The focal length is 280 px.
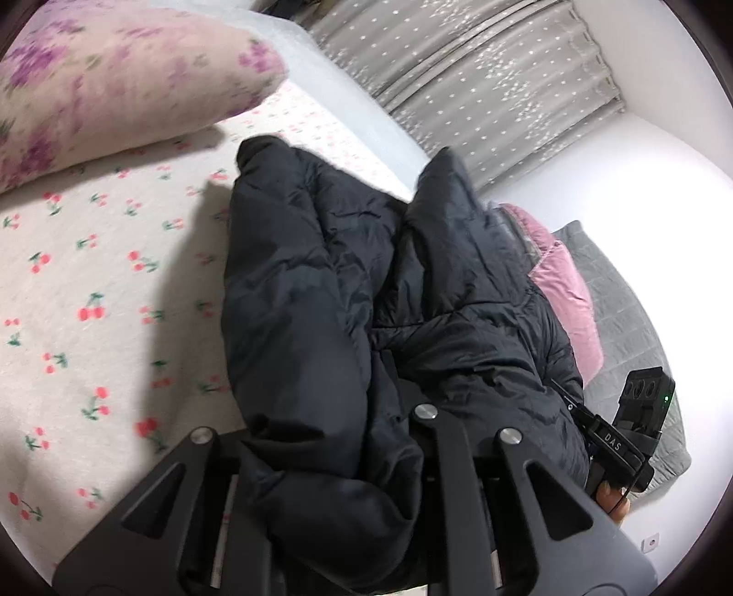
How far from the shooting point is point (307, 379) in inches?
3.18

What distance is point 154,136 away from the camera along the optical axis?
0.12m

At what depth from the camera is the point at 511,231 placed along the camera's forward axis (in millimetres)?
1108

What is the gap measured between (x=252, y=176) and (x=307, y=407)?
120mm

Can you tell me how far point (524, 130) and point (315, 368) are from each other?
2540 millimetres

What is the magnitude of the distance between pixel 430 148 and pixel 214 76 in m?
2.23

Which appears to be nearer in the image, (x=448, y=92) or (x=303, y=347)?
(x=303, y=347)

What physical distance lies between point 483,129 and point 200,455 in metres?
2.43

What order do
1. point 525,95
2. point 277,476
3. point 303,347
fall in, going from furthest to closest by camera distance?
point 525,95 → point 303,347 → point 277,476

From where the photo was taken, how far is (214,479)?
61 mm

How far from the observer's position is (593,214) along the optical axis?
143.7 centimetres

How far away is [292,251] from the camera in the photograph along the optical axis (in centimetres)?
11.5

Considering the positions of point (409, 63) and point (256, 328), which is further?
point (409, 63)

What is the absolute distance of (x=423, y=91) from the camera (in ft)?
5.47

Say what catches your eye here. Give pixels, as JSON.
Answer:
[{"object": "bunched-up black puffer jacket", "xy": [358, 298]}, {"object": "cherry-print bed sheet", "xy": [92, 284]}]

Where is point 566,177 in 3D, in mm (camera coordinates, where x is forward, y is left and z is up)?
(1741, -1767, 979)

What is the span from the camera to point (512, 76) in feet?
4.68

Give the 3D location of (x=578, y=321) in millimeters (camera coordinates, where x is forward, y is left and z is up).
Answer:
(764, -779, -99)
